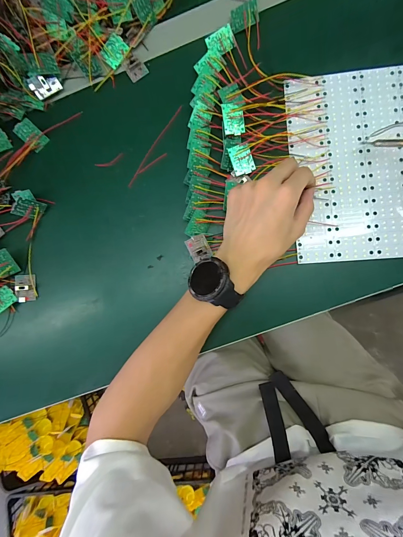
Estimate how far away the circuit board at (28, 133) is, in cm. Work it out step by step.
Edge pixels: (18, 123), (43, 147)
Real size ≈ 4.8 cm
Size in pixels = √((43 − 18)² + (147 − 123)²) = 35 px
Focal length ≈ 270 px
Depth = focal length × real size ÷ size in pixels = 270 × 4.8 ÷ 35 = 37.0 cm
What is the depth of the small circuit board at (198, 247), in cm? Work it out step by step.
Edge pixels: (192, 236), (204, 260)
Real size ≈ 3.2 cm
Size in pixels = √((204 − 192)² + (260 − 236)²) = 27 px
Depth = focal length × real size ÷ size in pixels = 270 × 3.2 ÷ 27 = 32.0 cm
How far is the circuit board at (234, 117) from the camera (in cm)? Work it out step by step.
Edge pixels: (231, 103), (235, 136)
Real size ≈ 4.1 cm
Size in pixels = √((235 − 231)² + (136 − 103)²) = 33 px
Depth = focal length × real size ÷ size in pixels = 270 × 4.1 ÷ 33 = 33.5 cm
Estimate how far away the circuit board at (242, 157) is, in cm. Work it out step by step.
Edge pixels: (237, 144), (246, 174)
Real size ≈ 3.9 cm
Size in pixels = √((246 − 237)² + (174 − 144)²) = 31 px
Depth = focal length × real size ÷ size in pixels = 270 × 3.9 ÷ 31 = 34.0 cm
